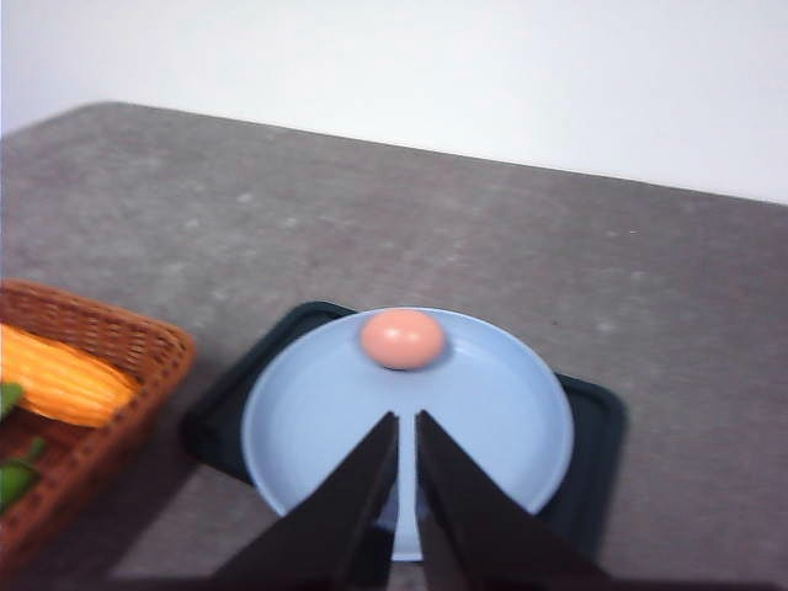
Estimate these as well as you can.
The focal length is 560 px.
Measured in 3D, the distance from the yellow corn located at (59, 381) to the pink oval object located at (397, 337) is 211mm.
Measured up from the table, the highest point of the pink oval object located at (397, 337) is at 49mm.
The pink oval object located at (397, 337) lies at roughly 383mm from the camera.
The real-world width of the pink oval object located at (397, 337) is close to 58mm.
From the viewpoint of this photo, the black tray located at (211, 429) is 370mm away.
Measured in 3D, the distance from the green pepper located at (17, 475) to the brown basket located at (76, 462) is 44mm.
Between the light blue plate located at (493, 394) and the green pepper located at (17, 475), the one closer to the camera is the green pepper.
